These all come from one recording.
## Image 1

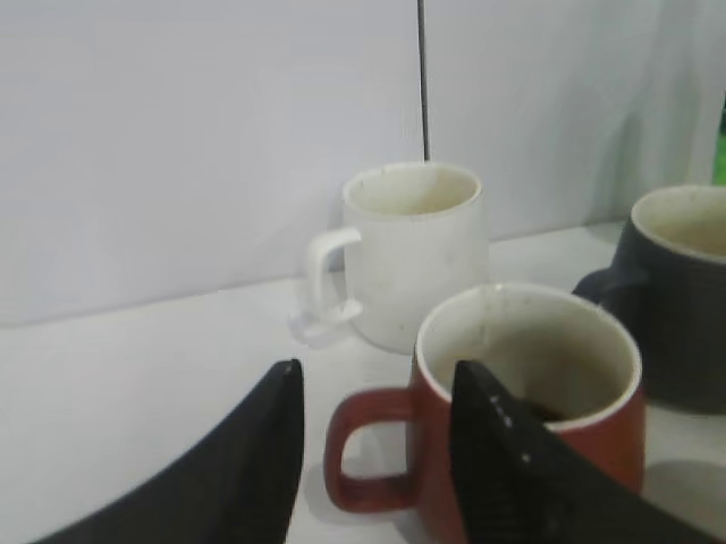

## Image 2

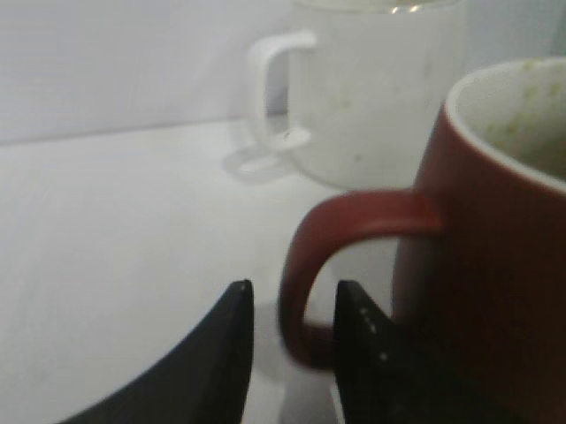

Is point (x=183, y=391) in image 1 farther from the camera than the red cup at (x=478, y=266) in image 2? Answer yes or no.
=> yes
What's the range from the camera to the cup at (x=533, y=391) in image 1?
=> 0.241 metres
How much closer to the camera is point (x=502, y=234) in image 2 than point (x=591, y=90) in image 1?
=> 0.313 metres
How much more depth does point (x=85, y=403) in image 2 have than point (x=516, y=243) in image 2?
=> 0.048 metres
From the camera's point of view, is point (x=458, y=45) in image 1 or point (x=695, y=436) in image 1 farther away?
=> point (x=458, y=45) in image 1
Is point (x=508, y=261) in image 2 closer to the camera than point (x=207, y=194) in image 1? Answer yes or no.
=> yes
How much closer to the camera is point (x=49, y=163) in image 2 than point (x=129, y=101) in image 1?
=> 0.086 metres
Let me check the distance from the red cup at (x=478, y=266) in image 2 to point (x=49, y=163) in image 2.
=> 0.244 metres
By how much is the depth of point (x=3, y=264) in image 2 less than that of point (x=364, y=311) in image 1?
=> 0.148 metres
